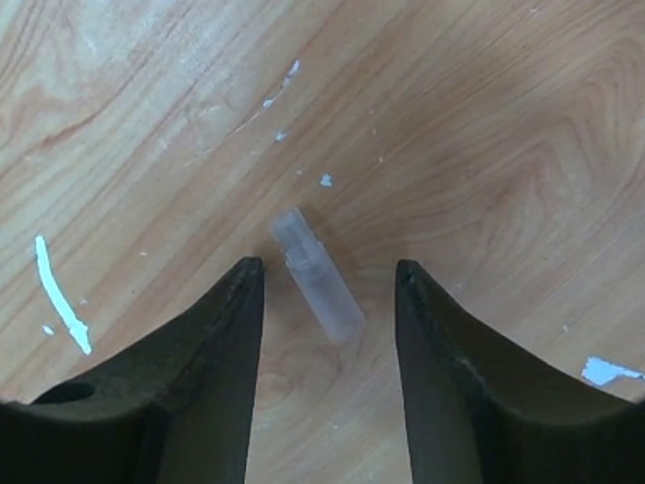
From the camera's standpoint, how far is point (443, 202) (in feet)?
0.472

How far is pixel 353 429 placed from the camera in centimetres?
17.5

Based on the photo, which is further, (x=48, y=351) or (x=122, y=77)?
(x=48, y=351)

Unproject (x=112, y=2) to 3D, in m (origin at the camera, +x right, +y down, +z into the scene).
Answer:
(-0.043, -0.049, 0.128)

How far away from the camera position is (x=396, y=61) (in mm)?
130

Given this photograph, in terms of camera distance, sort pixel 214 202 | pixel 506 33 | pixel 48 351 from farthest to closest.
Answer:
pixel 48 351 → pixel 214 202 → pixel 506 33

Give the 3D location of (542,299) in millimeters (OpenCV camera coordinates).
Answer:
(53, 14, 154)

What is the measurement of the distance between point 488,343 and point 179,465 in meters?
0.047

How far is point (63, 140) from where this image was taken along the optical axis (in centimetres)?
14.2

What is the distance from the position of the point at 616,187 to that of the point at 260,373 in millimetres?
97

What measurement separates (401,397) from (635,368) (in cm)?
5.9

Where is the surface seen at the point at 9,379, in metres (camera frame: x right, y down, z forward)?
(-0.083, 0.036, 0.173)

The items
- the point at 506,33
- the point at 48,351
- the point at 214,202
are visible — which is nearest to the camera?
the point at 506,33

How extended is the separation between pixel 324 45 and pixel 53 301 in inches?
3.65

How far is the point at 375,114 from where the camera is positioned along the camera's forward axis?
13.6cm

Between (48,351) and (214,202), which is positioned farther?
(48,351)

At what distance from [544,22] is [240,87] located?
0.064 meters

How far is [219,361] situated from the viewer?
0.092m

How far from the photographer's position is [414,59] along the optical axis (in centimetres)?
13.0

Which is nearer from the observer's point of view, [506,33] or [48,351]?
[506,33]

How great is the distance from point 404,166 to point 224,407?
0.068 metres

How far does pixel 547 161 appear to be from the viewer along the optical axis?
13.8cm

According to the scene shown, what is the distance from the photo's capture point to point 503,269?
0.495 feet
